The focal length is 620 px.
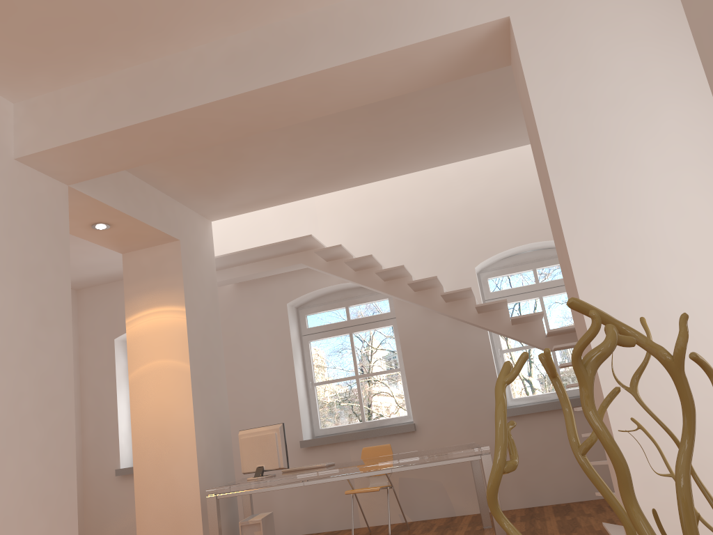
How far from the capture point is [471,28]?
3.34 m

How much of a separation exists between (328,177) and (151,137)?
7.44 feet

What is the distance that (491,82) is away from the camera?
15.4 feet

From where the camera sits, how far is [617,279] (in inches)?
113

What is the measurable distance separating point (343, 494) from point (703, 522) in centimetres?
639

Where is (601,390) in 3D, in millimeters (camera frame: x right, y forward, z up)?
(1114, 2810, -559)

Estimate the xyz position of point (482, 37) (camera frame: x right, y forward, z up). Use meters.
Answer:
(0.70, 3.43, 1.28)

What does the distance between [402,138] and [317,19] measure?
194 centimetres

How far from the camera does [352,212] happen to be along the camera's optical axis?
756cm

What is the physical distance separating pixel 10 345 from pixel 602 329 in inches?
128

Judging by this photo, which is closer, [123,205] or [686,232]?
[686,232]

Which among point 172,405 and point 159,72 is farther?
point 172,405

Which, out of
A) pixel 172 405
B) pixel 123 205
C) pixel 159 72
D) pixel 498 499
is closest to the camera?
pixel 159 72

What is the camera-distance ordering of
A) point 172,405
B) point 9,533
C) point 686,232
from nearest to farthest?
point 686,232
point 9,533
point 172,405

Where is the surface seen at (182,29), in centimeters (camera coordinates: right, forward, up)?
(-102, 360, 139)

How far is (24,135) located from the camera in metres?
3.97

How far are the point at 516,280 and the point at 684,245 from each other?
6.19 meters

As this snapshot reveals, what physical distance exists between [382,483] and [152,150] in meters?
4.01

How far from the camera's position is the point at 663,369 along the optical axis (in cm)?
273

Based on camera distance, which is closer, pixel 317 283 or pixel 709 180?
pixel 709 180

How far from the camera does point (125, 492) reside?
7.54 metres

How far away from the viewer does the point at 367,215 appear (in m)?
7.50

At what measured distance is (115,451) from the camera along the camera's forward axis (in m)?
7.69
